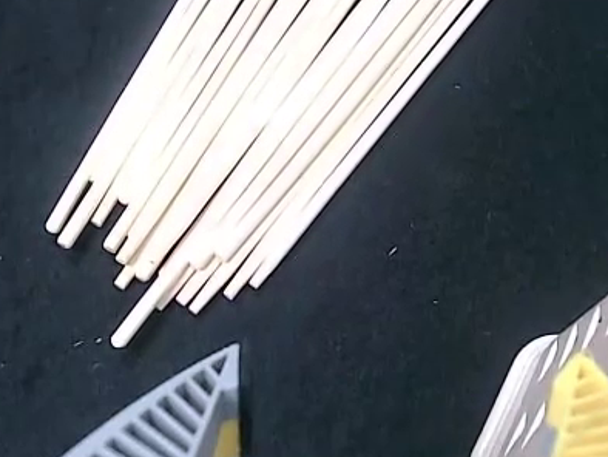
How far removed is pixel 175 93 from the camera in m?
0.29

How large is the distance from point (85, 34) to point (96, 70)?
1.8 centimetres

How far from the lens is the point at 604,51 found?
11.91 inches

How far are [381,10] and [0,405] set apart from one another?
0.22 metres

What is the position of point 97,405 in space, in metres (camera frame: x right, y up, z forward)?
(-0.074, -0.064, 0.251)

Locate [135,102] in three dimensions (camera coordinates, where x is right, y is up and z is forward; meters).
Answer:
(-0.070, 0.052, 0.289)

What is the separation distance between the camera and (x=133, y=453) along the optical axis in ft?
0.31

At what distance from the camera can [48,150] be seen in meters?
0.28

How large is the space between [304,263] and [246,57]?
9.3 centimetres

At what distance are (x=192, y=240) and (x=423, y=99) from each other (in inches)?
4.36

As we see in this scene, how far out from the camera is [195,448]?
98 millimetres

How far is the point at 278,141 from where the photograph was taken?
0.28 metres

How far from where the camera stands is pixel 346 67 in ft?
0.96

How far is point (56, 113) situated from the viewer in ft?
0.95

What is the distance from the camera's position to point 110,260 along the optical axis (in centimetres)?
27.2

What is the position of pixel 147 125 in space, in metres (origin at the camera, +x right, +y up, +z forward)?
(-0.064, 0.042, 0.284)

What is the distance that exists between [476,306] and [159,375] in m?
0.12

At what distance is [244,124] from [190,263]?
2.42 inches
